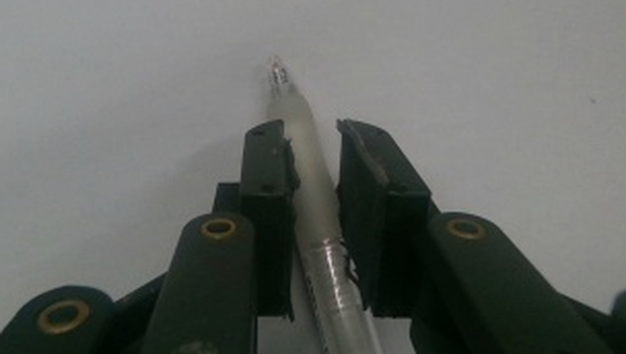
### The point at <101, 143>: more than 20 cm from the lens or not?
1: Yes
2: No
2

### distance from the point at <15, 110> to the point at <474, 243>?
1: 11.9 cm
2: 7.7 cm
3: 18.3 cm
1

### ok so the slim frosted translucent plastic pen seen at <316, 206> and the point at <19, 1>, which one is further away from the camera in this shot
1: the point at <19, 1>
2: the slim frosted translucent plastic pen seen at <316, 206>
1

### Tell me the distance between the camera and the point at <161, 5>.
1: 64.0 cm
2: 29.5 cm
3: 13.6 cm
4: 138.9 cm
3

### Is it the case that the point at <474, 243> lies farther from the camera than the point at <550, 50>?
1: No
2: Yes
1

### How far away from the viewer does the point at <15, 110> sit?
1: 16.2 cm
2: 8.2 cm
3: 11.5 cm
3

